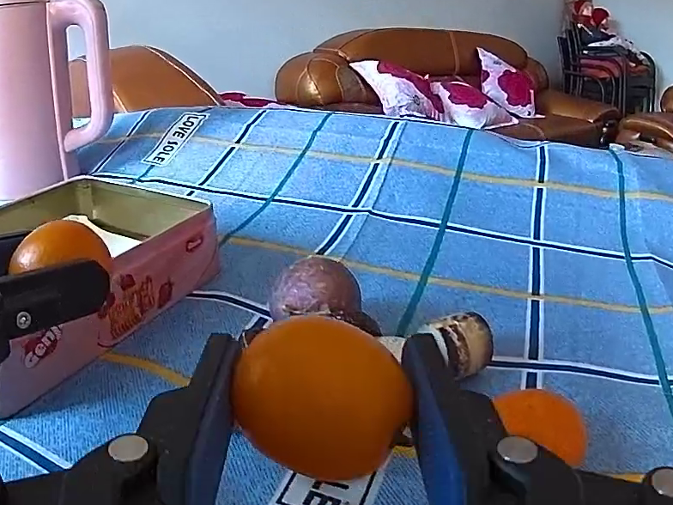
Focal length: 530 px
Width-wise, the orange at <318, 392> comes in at three centimetres.
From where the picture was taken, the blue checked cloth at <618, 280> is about thirty-four centimetres away.
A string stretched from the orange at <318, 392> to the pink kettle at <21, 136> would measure fifty centimetres.
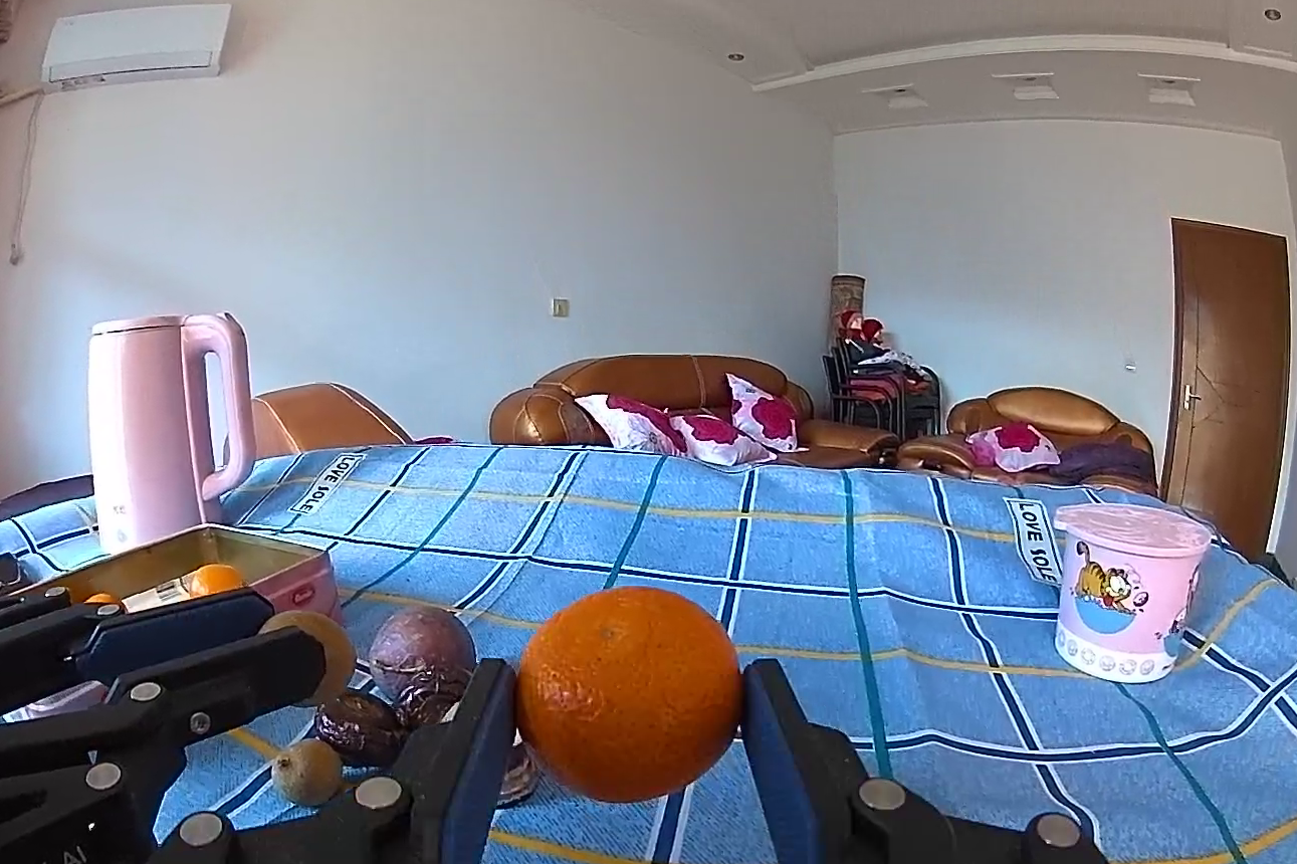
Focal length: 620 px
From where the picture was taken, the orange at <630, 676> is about eleven centimetres away.
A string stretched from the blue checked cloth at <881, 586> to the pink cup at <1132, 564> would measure seventeen centimetres.
